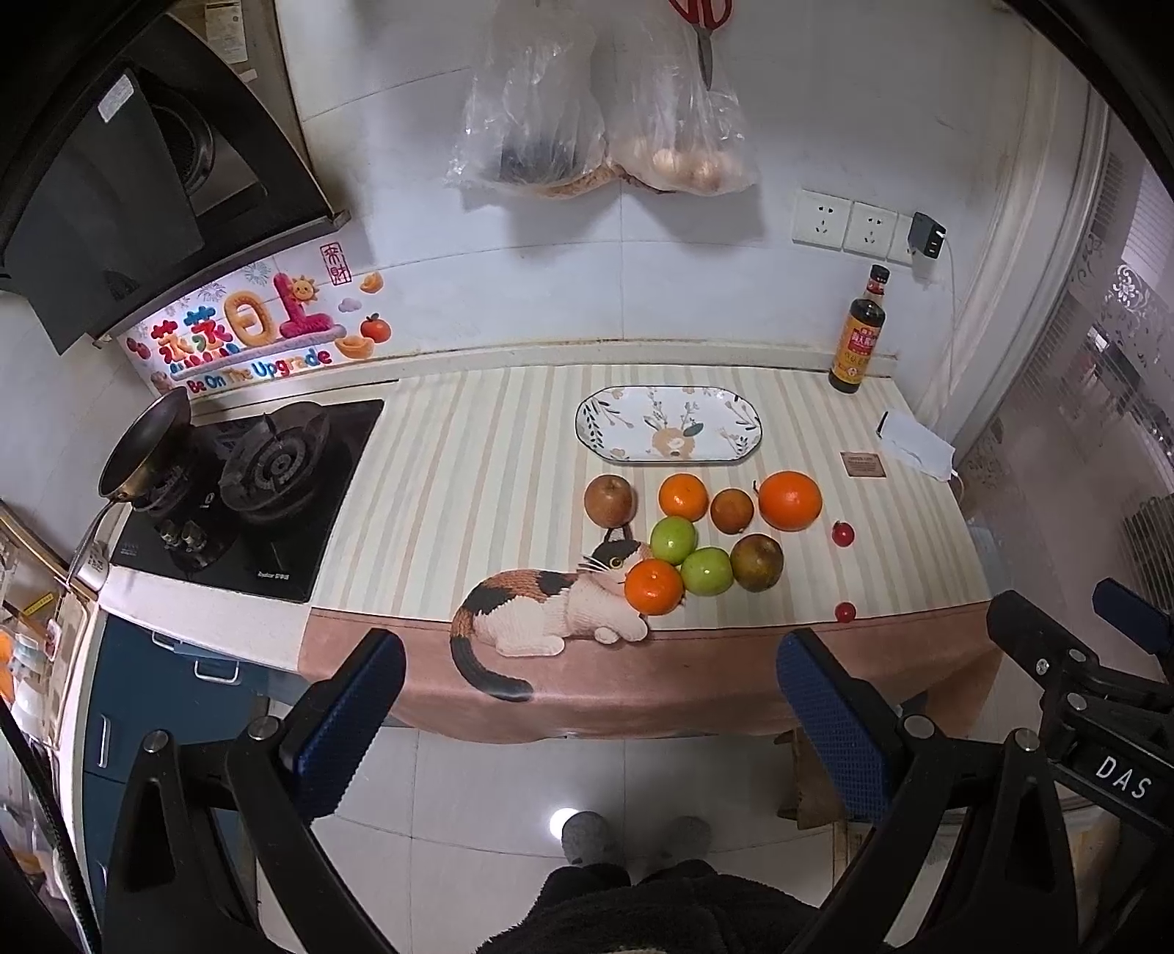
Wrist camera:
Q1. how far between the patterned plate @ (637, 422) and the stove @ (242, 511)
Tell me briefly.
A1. 654 millimetres or so.

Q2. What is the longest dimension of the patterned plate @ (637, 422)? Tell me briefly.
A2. 277 millimetres.

